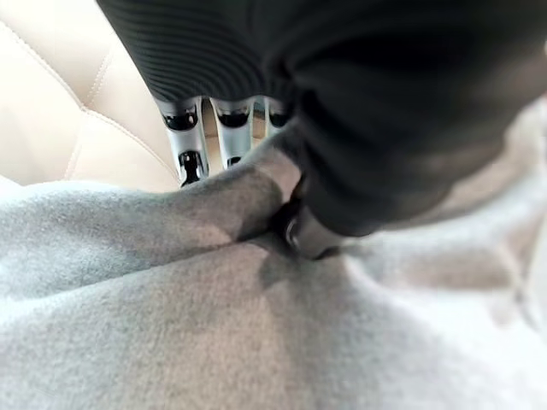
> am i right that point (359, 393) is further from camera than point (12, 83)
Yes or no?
No.
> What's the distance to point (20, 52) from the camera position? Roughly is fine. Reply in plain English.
Roughly 317 mm from the viewpoint.
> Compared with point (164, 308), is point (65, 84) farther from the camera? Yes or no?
Yes.
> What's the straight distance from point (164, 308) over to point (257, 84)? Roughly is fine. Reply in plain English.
Best guess: 71 mm.
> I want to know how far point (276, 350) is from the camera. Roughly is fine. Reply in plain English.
Roughly 81 mm from the viewpoint.
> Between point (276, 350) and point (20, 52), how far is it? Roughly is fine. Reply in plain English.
Around 464 mm.
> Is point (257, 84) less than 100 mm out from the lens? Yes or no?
Yes.
